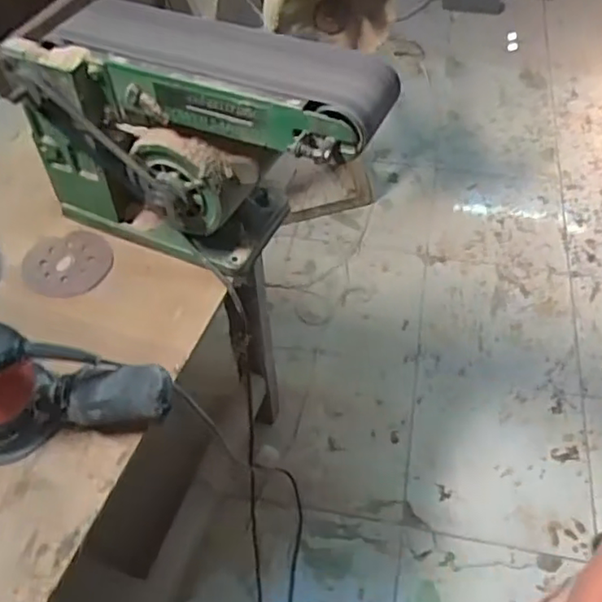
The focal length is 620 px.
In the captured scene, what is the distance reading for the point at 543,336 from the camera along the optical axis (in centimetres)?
159.5

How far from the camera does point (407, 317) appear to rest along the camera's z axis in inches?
64.22

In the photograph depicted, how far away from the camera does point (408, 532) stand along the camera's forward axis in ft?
4.22

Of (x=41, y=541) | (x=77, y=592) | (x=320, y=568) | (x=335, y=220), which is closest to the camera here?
(x=41, y=541)

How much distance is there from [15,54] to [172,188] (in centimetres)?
21.7

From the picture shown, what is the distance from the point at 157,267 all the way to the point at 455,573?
879mm

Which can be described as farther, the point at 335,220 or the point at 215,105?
the point at 335,220

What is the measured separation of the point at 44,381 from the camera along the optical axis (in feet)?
2.19

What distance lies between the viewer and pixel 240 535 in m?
1.26

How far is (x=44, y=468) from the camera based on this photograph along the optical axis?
656mm

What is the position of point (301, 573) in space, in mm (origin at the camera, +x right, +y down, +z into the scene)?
(1, 541, 1239)

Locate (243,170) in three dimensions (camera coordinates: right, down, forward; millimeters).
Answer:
(-67, -153, 724)

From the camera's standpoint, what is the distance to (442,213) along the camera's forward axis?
1854 mm

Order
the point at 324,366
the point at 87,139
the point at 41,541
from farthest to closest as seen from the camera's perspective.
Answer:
1. the point at 324,366
2. the point at 87,139
3. the point at 41,541

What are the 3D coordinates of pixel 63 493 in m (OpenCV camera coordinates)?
(-0.244, 0.198, 0.639)

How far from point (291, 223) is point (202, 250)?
39.51 inches

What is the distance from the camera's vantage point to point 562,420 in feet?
4.77

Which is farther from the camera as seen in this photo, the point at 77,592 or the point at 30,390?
the point at 77,592

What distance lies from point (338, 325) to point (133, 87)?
1.03 metres

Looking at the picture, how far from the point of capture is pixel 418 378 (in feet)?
4.98

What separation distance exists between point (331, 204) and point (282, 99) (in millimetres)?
1216

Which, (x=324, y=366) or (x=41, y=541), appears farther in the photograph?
(x=324, y=366)

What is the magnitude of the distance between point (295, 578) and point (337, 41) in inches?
41.55
